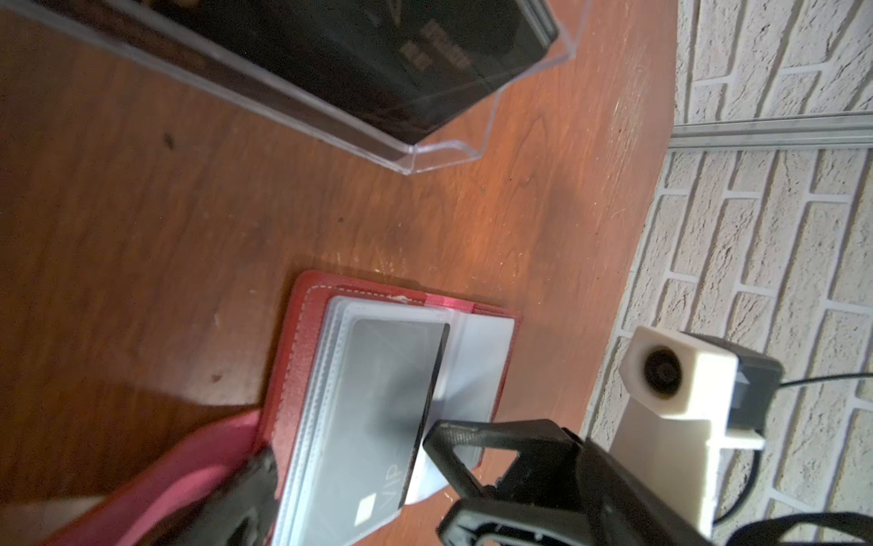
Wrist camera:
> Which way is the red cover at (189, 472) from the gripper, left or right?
Left, I think.
